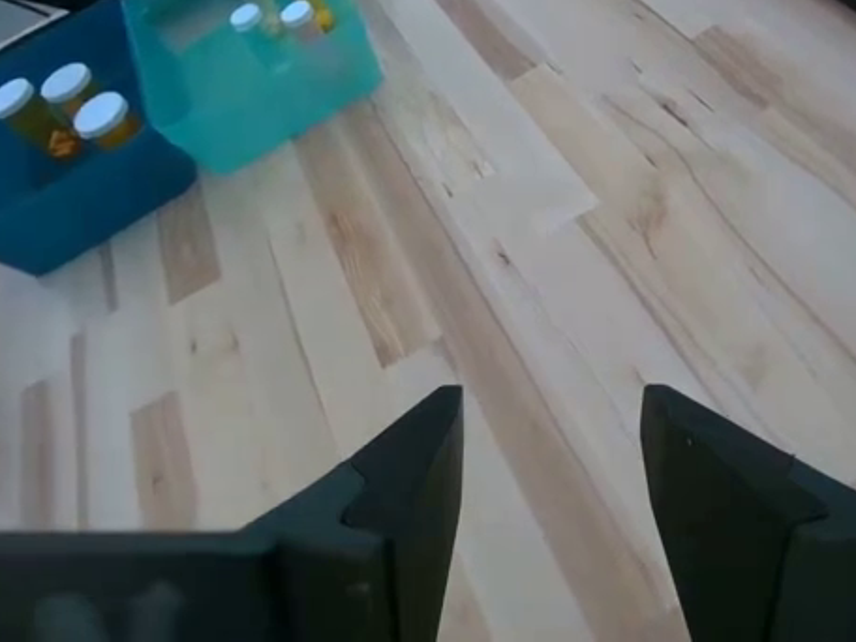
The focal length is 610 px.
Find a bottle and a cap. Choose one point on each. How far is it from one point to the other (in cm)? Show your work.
Bottle: pixel (104, 122), depth ≈ 49.4 cm
Cap: pixel (17, 91), depth ≈ 55.4 cm
Gap across the image ≈ 12.7 cm
Depth gap = 55.4 − 49.4 = 6.0 cm
Total distance = √(gap across the image² + depth gap²) = √(12.7² + 6.0²) = 14.0 cm
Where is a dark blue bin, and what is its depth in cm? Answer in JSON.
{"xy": [38, 209], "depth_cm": 47.3}
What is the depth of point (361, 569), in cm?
5.7
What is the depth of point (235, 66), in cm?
60.0
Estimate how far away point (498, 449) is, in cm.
34.1
